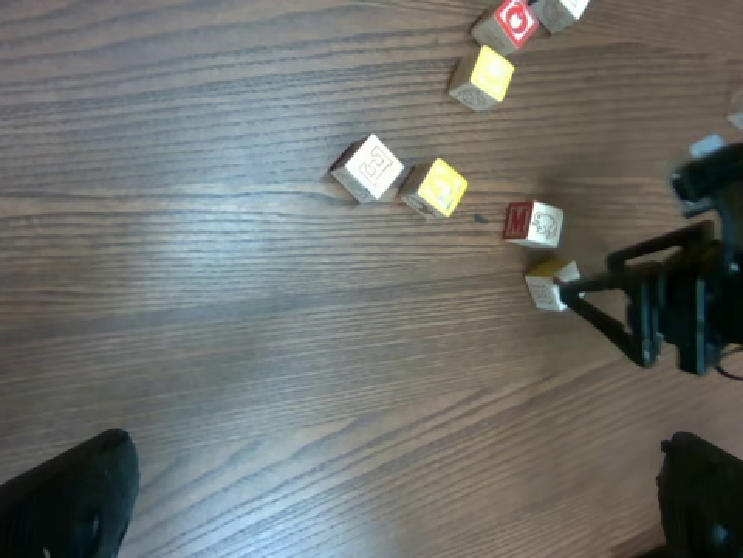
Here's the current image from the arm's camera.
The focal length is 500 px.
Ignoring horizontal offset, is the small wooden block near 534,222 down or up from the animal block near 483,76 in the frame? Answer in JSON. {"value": "down"}
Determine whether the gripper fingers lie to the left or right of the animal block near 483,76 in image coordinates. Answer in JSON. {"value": "left"}
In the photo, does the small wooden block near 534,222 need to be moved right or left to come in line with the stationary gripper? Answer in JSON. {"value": "left"}
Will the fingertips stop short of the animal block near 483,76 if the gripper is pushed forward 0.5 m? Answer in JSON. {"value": false}
